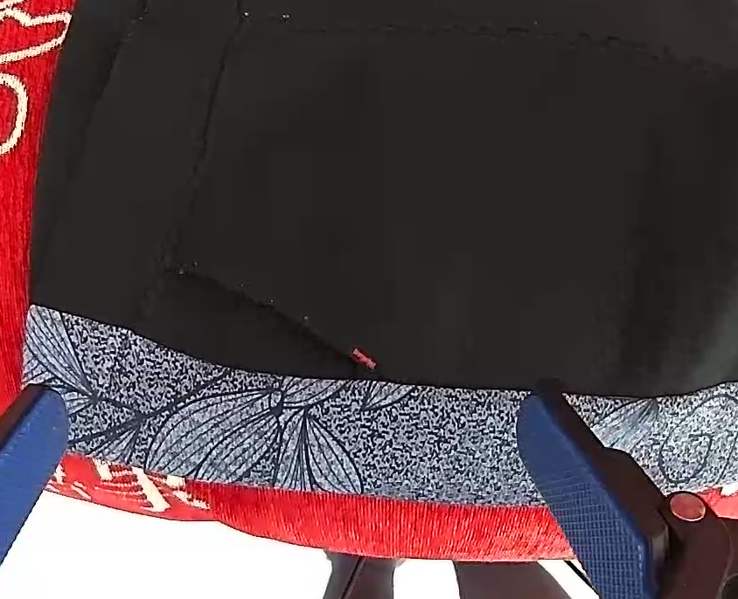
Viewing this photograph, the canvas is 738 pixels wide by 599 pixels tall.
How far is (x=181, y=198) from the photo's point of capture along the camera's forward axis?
0.569ft

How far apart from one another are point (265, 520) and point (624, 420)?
149mm

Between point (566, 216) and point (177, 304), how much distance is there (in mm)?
137

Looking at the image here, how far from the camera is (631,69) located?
0.176 m

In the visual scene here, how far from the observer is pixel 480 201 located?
17.6 cm

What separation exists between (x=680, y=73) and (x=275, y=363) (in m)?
0.191

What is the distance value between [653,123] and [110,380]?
8.65 inches

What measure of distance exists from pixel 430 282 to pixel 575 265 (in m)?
0.052

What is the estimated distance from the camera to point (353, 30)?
17.6 centimetres

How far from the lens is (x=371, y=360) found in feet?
0.584

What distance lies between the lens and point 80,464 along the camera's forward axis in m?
0.206

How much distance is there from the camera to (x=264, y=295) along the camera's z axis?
6.91 inches

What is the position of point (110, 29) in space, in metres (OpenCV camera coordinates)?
(-0.097, -0.103, 0.170)

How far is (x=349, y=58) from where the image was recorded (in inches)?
6.90

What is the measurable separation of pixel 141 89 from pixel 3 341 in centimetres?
11.4

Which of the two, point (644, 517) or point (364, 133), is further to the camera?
point (364, 133)

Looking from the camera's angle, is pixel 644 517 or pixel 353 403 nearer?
pixel 644 517

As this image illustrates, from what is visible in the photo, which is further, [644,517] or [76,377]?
[76,377]

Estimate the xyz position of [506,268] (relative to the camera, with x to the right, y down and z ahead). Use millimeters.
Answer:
(46, -10, 177)

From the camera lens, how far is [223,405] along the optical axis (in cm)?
17.7

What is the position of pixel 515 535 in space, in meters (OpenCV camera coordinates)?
(0.064, 0.100, 0.208)
